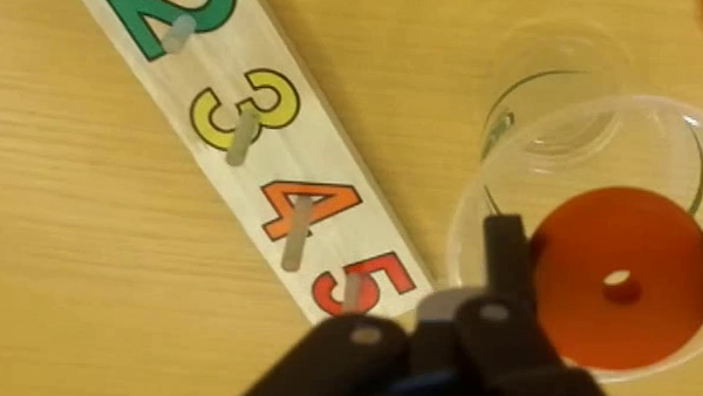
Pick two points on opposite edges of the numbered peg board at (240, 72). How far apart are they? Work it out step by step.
True span ≈ 5.4 cm
Edge pixels: (166, 119), (288, 43)
Apparent span = sqrt((288 - 166)^2 + (119 - 43)^2) = 144 px
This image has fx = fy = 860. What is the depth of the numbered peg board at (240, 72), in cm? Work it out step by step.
Distance from the camera = focal length * true span / apparent span = 860 * 5.4 / 144 = 32.2 cm
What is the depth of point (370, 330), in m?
0.118
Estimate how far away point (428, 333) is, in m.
0.128
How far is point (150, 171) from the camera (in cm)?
33.9
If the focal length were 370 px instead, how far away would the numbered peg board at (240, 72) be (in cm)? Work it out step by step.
Distance from the camera = focal length * true span / apparent span = 370 * 5.4 / 144 = 13.9 cm
